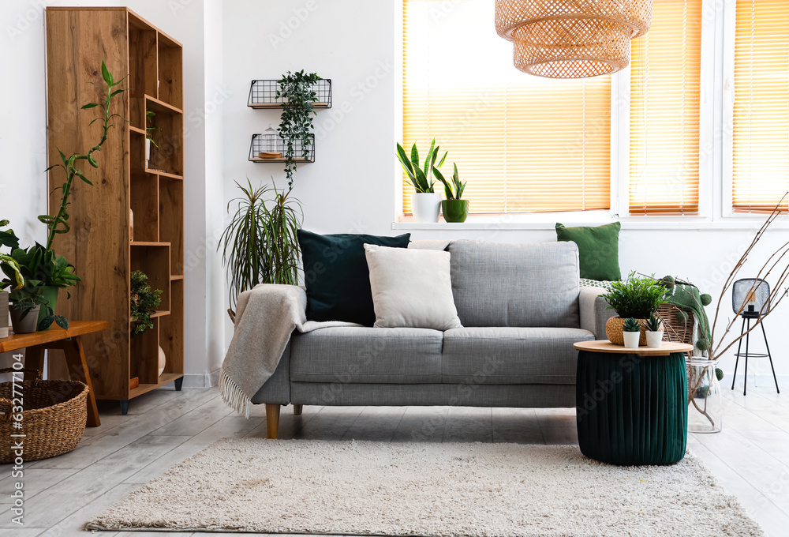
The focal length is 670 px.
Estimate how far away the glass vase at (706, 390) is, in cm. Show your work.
Endpoints: (703, 357), (705, 433)
Physical size ~ 32.4 cm
Size in pixels = sqrt((705 - 703)**2 + (433 - 357)**2) = 76 px
Distance from the camera = focal length * physical size / size in pixels = 670 * 32.4 / 76 = 285.6 cm
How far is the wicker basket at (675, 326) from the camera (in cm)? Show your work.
Endpoints: (671, 304), (671, 341)
Physical size ~ 20.6 cm
Size in pixels = 341 - 304 = 37 px
Distance from the camera = focal length * physical size / size in pixels = 670 * 20.6 / 37 = 373.0 cm
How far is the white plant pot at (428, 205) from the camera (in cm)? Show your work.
Endpoints: (411, 206), (440, 206)
Physical size ~ 18.7 cm
Size in pixels = 440 - 411 = 29 px
Distance from the camera = focal length * physical size / size in pixels = 670 * 18.7 / 29 = 432.0 cm
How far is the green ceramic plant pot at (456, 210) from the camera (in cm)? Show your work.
Endpoints: (441, 210), (468, 210)
Physical size ~ 16.9 cm
Size in pixels = 468 - 441 = 27 px
Distance from the camera = focal length * physical size / size in pixels = 670 * 16.9 / 27 = 419.4 cm
